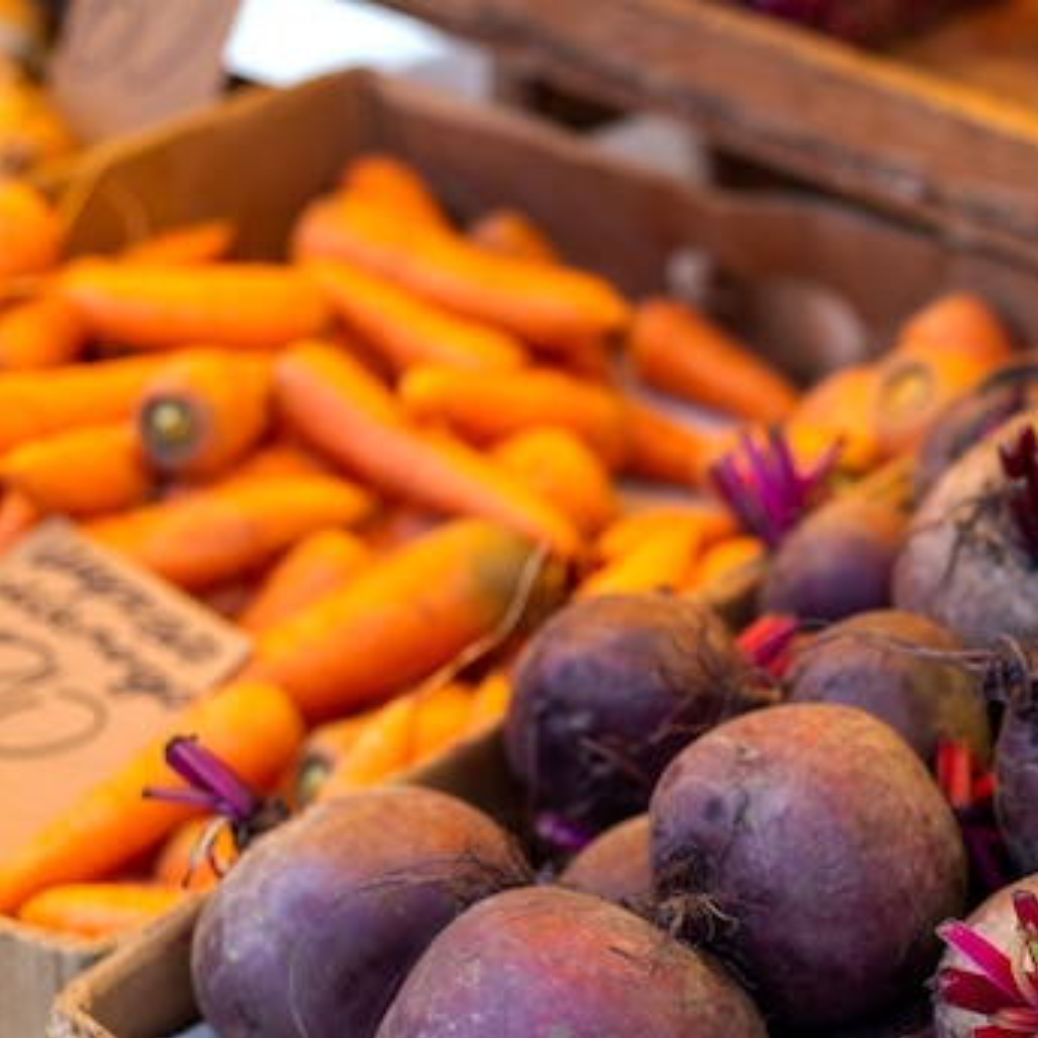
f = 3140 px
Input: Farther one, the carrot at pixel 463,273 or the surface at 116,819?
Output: the carrot at pixel 463,273
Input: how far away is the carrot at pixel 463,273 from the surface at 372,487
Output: 119 millimeters
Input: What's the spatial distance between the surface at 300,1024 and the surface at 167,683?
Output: 259 millimeters
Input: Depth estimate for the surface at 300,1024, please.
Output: 899 millimeters
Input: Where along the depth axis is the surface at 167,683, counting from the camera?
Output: 1122 millimeters
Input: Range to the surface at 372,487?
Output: 1258 millimeters
